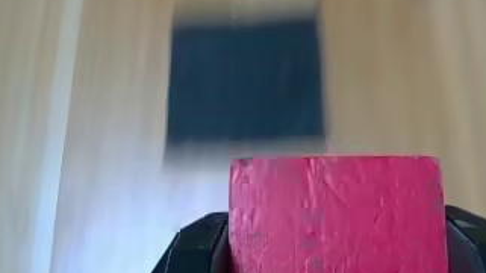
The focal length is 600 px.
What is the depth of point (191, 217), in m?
0.172
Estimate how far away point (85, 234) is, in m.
0.173
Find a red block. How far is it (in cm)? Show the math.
Position in the image: (336, 266)
Edges: (232, 265), (448, 265)
Span in pixels = 448 - 232 = 216 px
Actual span ≈ 4.0 cm
Distance = focal length × actual span / span in pixels = 600 × 4.0 / 216 = 11.1 cm
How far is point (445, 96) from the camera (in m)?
0.181
